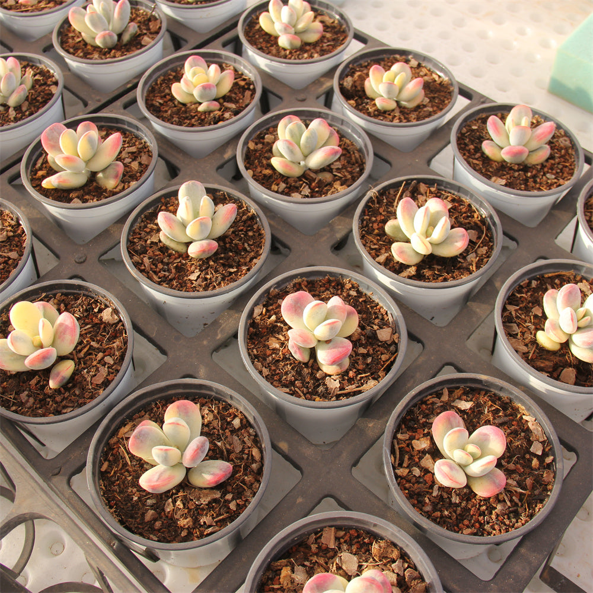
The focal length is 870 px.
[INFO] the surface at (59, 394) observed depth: 0.465 m
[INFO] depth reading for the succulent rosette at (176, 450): 0.424 m
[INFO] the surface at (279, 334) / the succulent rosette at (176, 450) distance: 0.095 m
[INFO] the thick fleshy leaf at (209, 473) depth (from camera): 0.428 m
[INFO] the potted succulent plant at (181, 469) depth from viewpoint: 0.430 m
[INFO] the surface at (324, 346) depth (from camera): 0.464 m
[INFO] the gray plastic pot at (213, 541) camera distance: 0.413 m
